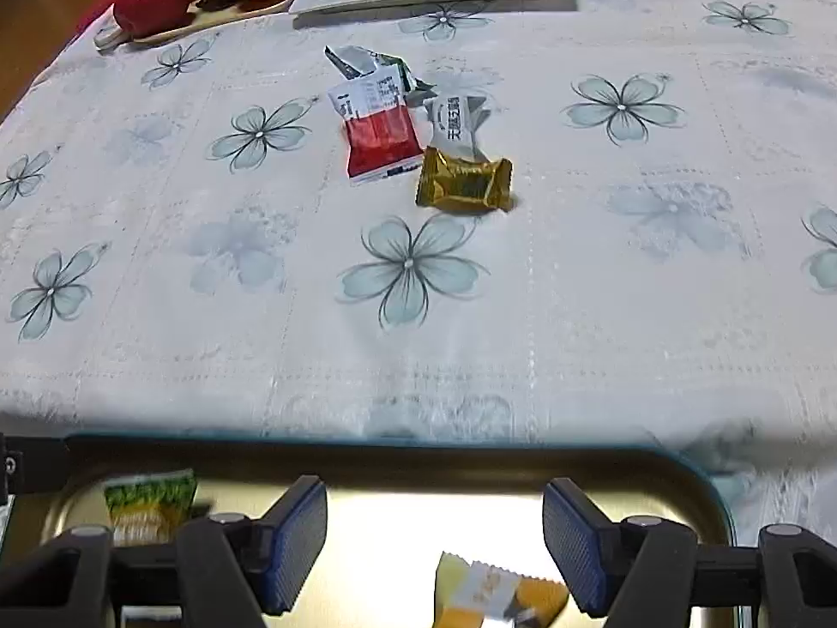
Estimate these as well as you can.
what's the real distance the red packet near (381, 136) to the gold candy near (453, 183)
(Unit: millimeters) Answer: 66 mm.
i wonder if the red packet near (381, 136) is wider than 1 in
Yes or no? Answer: Yes.
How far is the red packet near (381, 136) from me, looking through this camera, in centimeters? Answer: 37.3 cm.
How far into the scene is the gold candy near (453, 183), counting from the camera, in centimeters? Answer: 33.9 cm.
